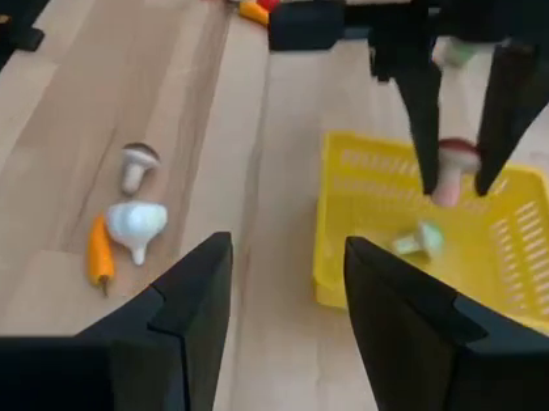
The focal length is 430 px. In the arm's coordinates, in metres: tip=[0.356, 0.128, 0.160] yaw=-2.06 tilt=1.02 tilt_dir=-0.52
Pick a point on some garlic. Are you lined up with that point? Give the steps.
Garlic: pixel (136, 223)
Where the gripper would land, going straight down: (257, 392)
Error right in the image ≈ -0.075 m
Error up in the image ≈ 0.086 m
Image right, in the arm's axes = (cos(yaw), sin(yaw)) = (cos(-2.06), sin(-2.06)) = (-0.470, -0.883)
Image up, in the arm's axes = (-sin(yaw), cos(yaw)) = (0.883, -0.470)
Move = error right × image right + error up × image up = -0.075 × (-0.470, -0.883) + 0.086 × (0.883, -0.470) = (0.111, 0.026) m
Goal = tip + move = (0.356, 0.128) + (0.111, 0.026) = (0.467, 0.154) m
Distance to move = √(0.111² + 0.026²) = 0.114 m
Lined up (within 0.02 m)? 0.114 ≥ 0.02, so no
